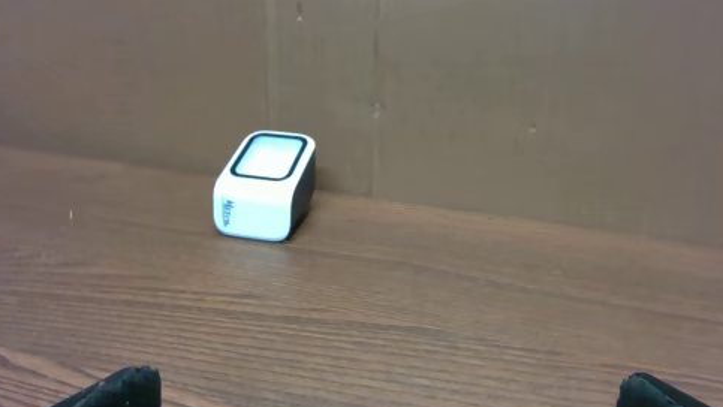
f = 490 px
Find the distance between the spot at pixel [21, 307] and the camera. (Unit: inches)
16.7 inches
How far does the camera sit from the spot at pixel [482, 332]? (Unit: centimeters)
40.1 centimeters
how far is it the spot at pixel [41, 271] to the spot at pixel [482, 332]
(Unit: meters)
0.417 meters
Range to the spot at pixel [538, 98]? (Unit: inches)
21.9 inches
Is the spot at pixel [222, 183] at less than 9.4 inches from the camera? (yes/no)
No
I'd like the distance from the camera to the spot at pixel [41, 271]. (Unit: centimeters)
47.5 centimeters
